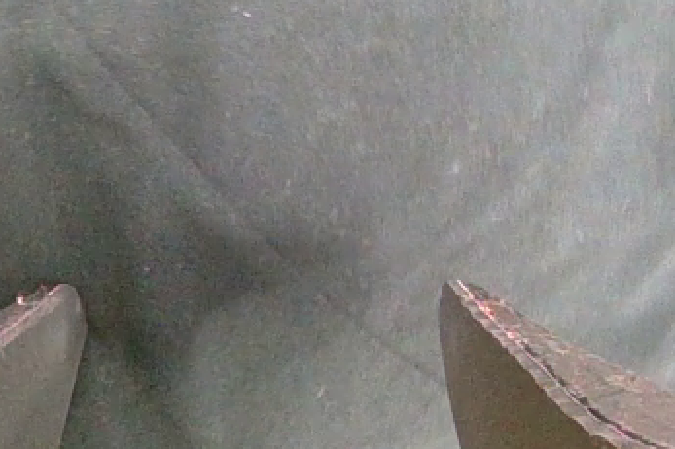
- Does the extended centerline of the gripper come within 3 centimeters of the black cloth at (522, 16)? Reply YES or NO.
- NO
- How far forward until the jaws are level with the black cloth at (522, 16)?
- Approx. 4.8 centimeters
